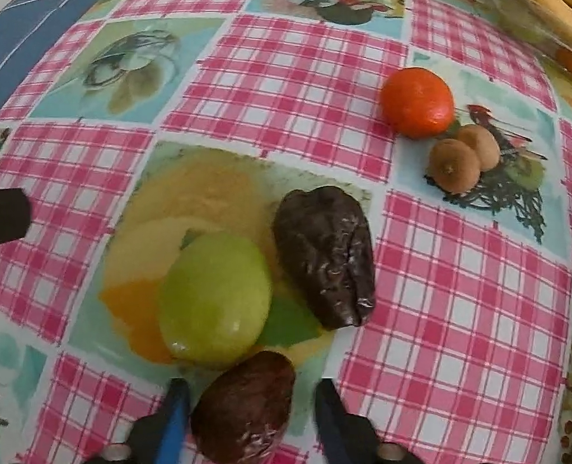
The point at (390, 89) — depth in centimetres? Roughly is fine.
I'd estimate 16 cm.
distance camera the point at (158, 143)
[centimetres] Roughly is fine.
It's roughly 17 cm from the lens.
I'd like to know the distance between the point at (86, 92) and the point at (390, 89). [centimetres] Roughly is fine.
19 cm or so.
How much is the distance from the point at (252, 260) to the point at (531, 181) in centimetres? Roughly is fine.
Roughly 17 cm in a straight line.
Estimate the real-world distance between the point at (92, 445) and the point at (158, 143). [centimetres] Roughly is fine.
Looks like 15 cm.
